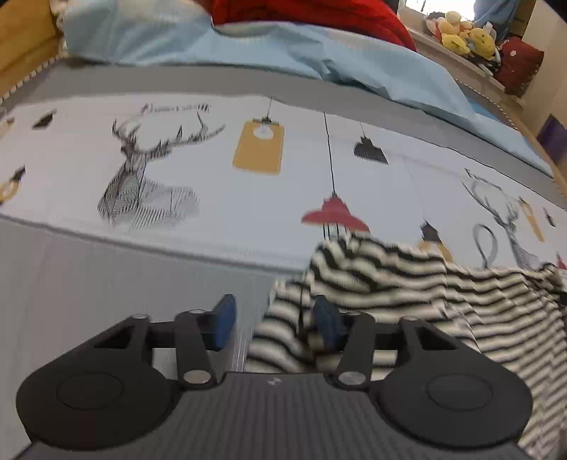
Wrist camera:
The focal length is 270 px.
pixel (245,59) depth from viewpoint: 20.1 inches
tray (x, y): not in view
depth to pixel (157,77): 17.6 inches
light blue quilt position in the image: (247,46)
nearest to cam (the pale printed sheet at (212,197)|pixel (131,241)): pixel (131,241)
